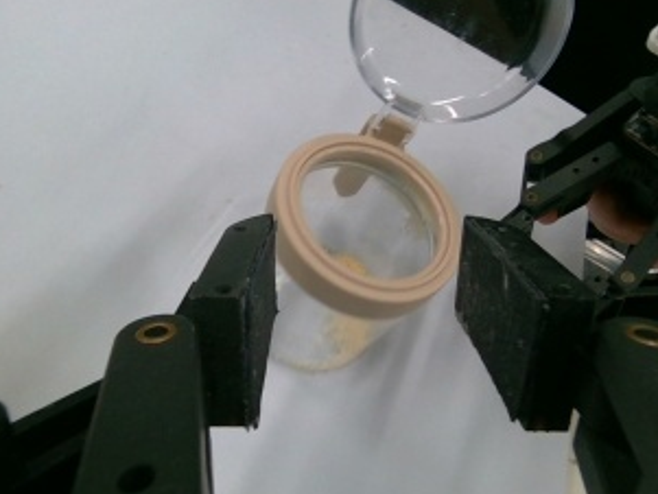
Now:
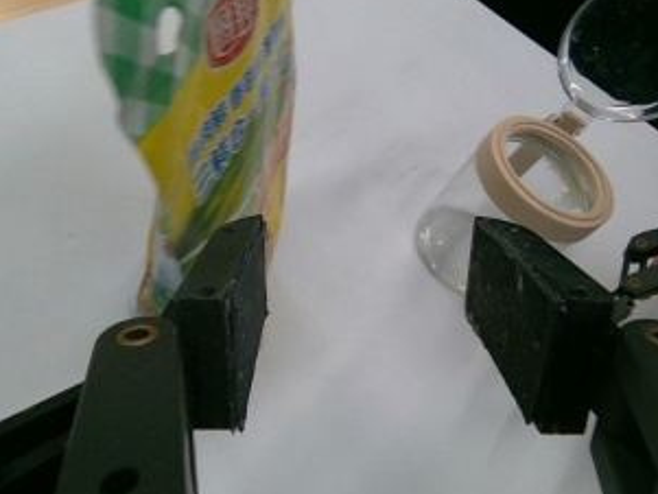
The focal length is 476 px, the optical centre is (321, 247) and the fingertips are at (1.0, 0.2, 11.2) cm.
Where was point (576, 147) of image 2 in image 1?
[405, 165]
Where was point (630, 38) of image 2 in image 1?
[444, 7]
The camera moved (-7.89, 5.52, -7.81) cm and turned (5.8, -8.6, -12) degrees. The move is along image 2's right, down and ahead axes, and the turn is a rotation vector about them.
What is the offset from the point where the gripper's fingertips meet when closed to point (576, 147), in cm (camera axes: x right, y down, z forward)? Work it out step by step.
Match in image 1: (405, 165)
Lens distortion: small
With the camera's turn undone = (405, 165) rotated by (-5.8, 8.6, 12) degrees = (490, 239)
Disparity in y = 239 - 147 = 92 px
Pixels from centre = 239 - 247 = -8 px
Depth = (focal length · move down - pixels from centre · move ahead) / disparity = (476 · 5.52 - (-8) · (-7.81)) / 92 = (2627.52 - 62.48) / 92 = 2565.04 / 92 = 27.9 cm
Right of the camera = (x - centre x) · depth / focal length = (576 - 321) · 27.9 / 476 = 14.9 cm
Down from the camera = (y - centre y) · depth / focal length = (147 - 247) · 27.9 / 476 = -5.9 cm
From the fingertips = (right, down, depth) - fingertips = (14.9, -5.9, 27.9) - (1.0, 0.2, 11.2) = (13.9, -6.1, 16.7) cm
Between the fingers? no
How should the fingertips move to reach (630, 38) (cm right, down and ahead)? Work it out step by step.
Match in image 1: (444, 7)
Lens distortion: small
With the camera's turn undone = (444, 7) rotated by (-5.8, 8.6, 12) degrees = (560, 91)
Disparity in x = 560 - 630 = -70 px
Pixels from centre = 560 - 321 = 239 px
Depth = (focal length · move right - pixels from centre · move ahead) / disparity = (476 · (-7.89) - 239 · (-7.81)) / (-70) = (-3755.64 - (-1866.59)) / (-70) = -1889.05 / (-70) = 27.0 cm
Right of the camera ≈ 17.7 cm
Down from the camera ≈ -12.0 cm
From the fingertips = (right, down, depth) - fingertips = (17.7, -12.0, 27.0) - (1.0, 0.2, 11.2) = (16.7, -12.2, 15.8) cm
Between the fingers? no
